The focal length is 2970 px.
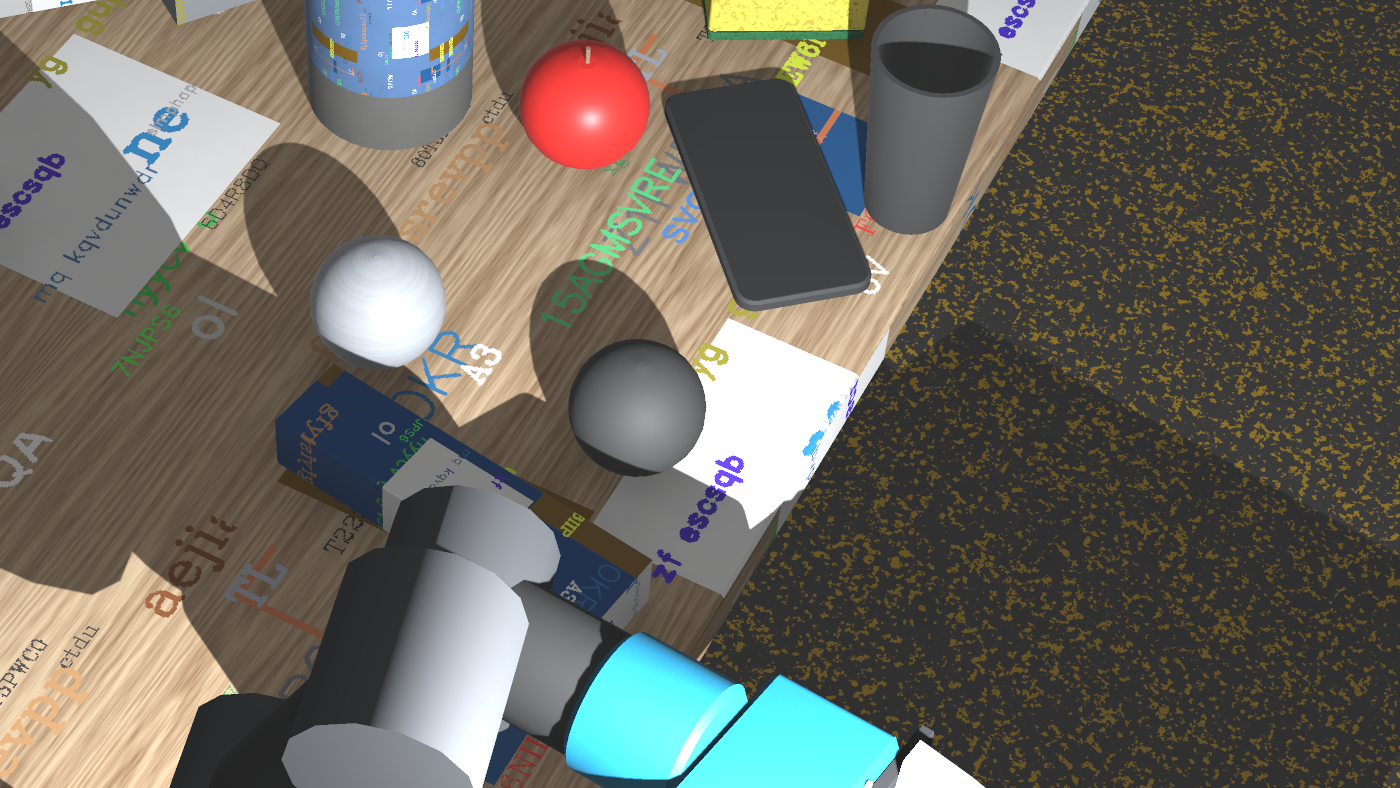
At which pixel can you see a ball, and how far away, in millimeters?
(377, 302), 1429 millimeters

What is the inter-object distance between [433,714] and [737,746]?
0.532 feet

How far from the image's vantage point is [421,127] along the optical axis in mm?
1562

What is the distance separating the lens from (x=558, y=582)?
1.365 m

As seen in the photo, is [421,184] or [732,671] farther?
[732,671]

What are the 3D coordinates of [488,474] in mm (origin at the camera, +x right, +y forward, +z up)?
(-100, 1400, -38)

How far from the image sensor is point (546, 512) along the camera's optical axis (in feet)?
4.558

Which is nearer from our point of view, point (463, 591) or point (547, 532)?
point (463, 591)

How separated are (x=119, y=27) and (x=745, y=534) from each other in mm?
465

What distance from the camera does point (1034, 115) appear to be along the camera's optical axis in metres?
2.596

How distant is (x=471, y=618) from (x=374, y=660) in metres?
0.038

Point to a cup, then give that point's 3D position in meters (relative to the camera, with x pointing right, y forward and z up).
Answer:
(920, 122), at (0.110, 1.483, 0.136)

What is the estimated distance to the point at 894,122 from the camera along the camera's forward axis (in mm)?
1492

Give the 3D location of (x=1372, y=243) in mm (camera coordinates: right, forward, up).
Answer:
(574, 2533, 129)

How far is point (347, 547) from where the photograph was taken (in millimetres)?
1411

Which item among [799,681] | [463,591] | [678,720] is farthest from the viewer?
[799,681]

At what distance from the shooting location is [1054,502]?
7.665 ft

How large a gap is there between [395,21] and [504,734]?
377mm

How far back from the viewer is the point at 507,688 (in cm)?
102.3
